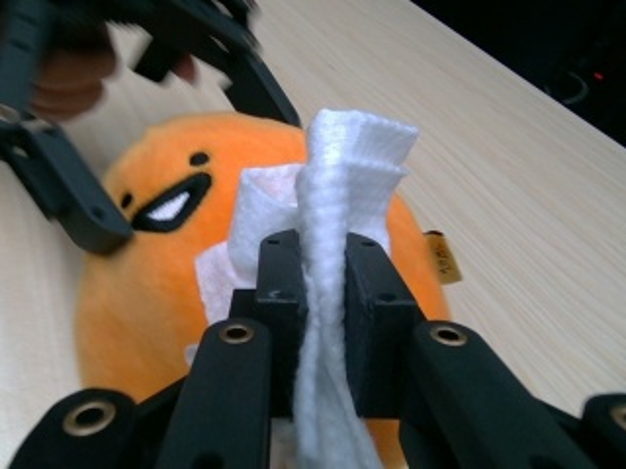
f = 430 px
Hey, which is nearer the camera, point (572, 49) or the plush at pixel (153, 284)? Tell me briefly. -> The plush at pixel (153, 284), it seems.
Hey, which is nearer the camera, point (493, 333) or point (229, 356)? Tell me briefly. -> Point (229, 356), it seems.
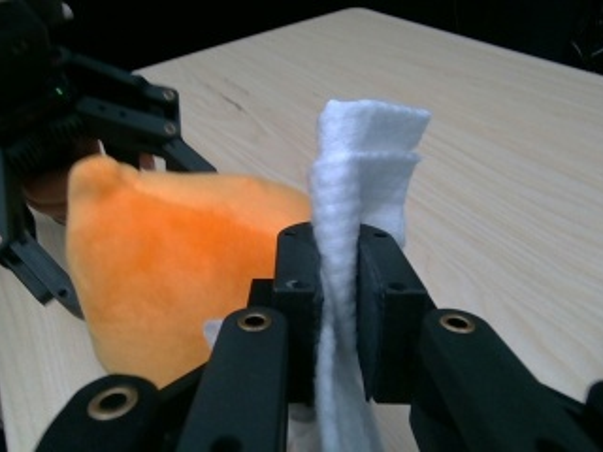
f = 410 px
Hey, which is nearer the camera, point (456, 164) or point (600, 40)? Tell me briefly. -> Point (456, 164), it seems.
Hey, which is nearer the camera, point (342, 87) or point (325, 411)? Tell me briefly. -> Point (325, 411), it seems.
